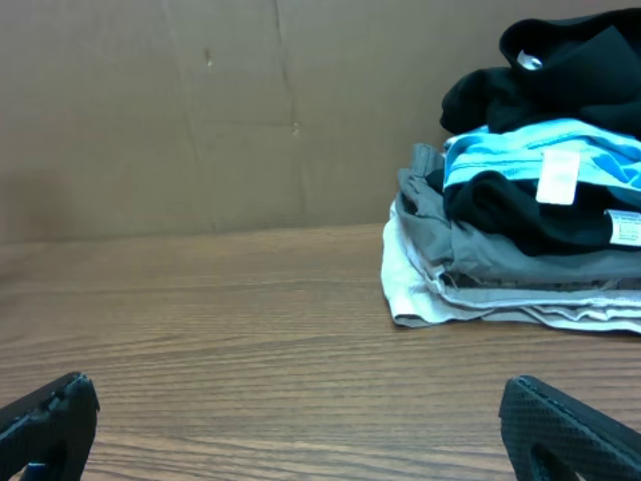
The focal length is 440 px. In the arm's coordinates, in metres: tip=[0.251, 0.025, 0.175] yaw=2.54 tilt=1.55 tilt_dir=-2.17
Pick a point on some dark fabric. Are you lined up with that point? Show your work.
Dark fabric: pixel (597, 48)
Spot straight below the gripper: below the picture
Error right in the picture: about 0.267 m
Error up in the picture: about 0.348 m
Picture right, in the arm's axes = (cos(yaw), sin(yaw)) = (cos(2.54), sin(2.54)) = (-0.824, 0.566)
Picture up, in the arm's axes = (-sin(yaw), cos(yaw)) = (-0.566, -0.824)
Move = error right * picture right + error up * picture up = 0.267 * (-0.824, 0.566) + 0.348 * (-0.566, -0.824) = (-0.417, -0.136) m
New position = tip + move = (0.251, 0.025) + (-0.417, -0.136) = (-0.166, -0.111) m
Distance to move = sqrt((-0.417)^2 + (-0.136)^2) = 0.439 m
Lined up (within 0.02 m)? 0.439 >= 0.02, so no
